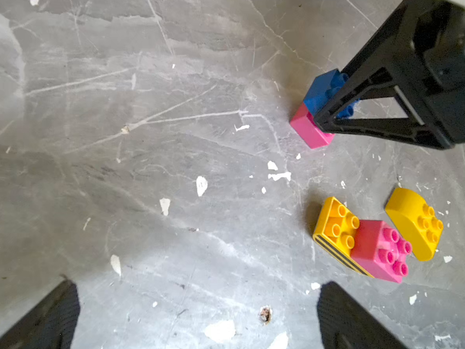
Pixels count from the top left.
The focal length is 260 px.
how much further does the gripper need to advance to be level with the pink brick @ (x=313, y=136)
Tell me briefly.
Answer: Approx. 0.139m.
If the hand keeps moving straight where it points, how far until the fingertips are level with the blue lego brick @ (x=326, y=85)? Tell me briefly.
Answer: Around 0.139m to go.
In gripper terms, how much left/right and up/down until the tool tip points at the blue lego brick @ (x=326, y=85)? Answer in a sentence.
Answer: 0.102m to the right and 0.037m up should do it.
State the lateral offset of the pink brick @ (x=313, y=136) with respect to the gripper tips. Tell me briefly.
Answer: Around 0.101m to the right.
